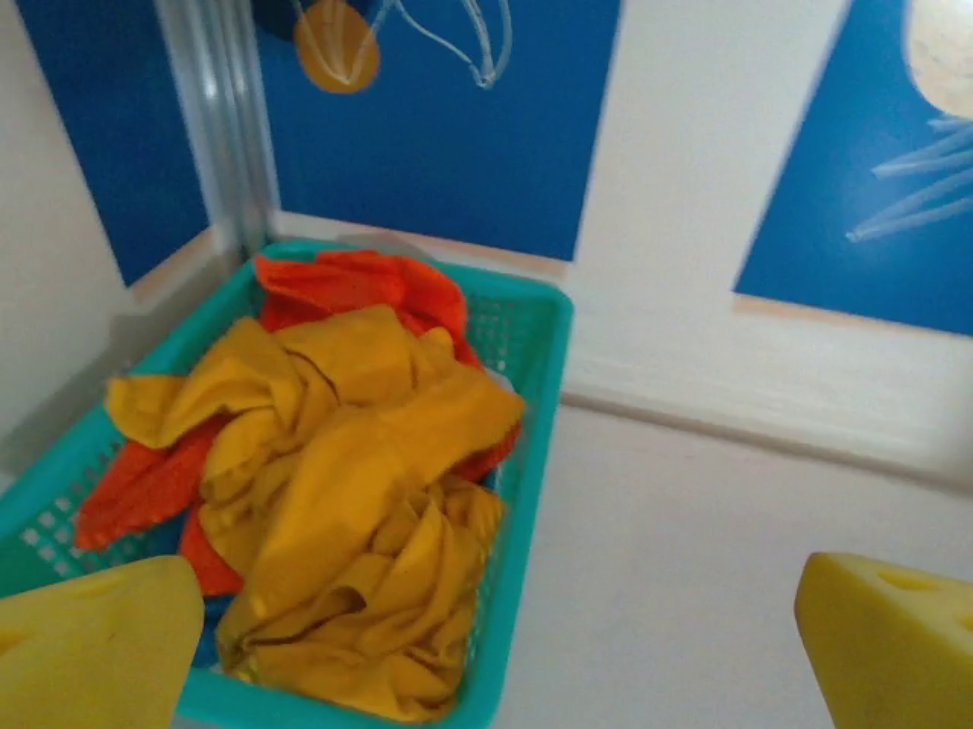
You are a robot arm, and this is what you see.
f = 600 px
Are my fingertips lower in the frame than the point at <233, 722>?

no

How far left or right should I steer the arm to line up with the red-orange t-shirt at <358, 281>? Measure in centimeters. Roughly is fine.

10 cm left

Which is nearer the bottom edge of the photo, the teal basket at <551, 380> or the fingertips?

the fingertips

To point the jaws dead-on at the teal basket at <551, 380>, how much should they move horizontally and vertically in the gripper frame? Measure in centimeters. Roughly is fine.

4 cm right and 11 cm down

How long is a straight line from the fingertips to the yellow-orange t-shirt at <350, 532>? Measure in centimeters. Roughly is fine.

24 cm

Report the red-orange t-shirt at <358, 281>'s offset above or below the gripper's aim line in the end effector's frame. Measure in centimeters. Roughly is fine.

7 cm down

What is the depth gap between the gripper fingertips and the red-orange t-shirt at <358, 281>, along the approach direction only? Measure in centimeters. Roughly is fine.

37 cm

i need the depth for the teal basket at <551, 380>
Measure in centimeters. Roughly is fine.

40 cm

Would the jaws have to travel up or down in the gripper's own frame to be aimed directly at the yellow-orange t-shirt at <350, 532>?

down

